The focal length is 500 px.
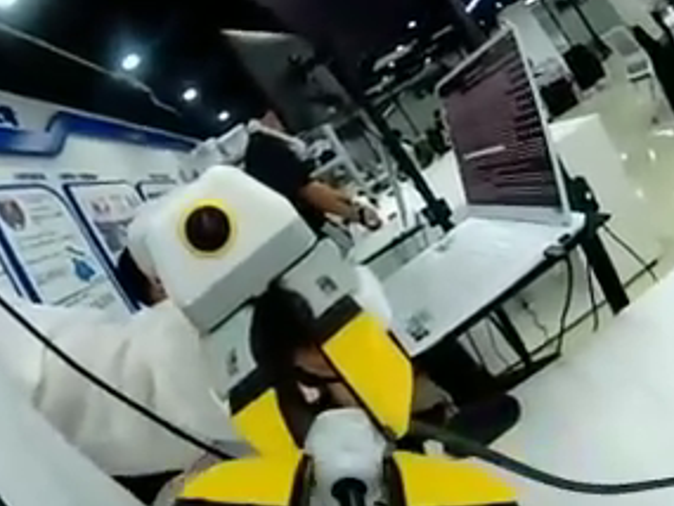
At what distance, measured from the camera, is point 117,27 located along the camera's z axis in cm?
301.4

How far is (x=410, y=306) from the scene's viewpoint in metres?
0.66

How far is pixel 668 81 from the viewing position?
2966mm

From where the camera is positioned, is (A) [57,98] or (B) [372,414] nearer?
(B) [372,414]

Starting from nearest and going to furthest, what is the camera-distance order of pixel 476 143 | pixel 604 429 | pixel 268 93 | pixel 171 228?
pixel 171 228 → pixel 604 429 → pixel 476 143 → pixel 268 93

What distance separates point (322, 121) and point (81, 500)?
131.6cm

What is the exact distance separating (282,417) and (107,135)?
3509mm

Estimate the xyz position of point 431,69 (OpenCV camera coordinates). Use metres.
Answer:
(0.793, -1.547, 3.965)

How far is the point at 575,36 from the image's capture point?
4.65 meters

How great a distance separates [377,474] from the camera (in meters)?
0.12

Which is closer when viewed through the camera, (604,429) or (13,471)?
(13,471)

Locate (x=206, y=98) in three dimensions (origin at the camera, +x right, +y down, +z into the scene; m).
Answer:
(-1.276, -1.499, 4.587)

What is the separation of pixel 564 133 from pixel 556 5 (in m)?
3.83

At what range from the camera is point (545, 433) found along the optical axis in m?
0.48

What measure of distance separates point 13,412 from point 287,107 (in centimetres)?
115.6

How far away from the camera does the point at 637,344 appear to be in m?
0.50

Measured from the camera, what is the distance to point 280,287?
0.24 m

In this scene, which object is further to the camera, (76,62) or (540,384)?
(76,62)

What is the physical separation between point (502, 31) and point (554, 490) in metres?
0.51

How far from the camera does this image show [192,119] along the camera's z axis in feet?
15.24

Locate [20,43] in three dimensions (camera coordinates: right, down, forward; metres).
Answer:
(-1.964, -1.261, 2.423)

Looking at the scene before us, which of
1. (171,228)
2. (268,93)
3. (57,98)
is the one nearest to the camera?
(171,228)

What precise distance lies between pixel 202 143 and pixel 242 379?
484.8 cm
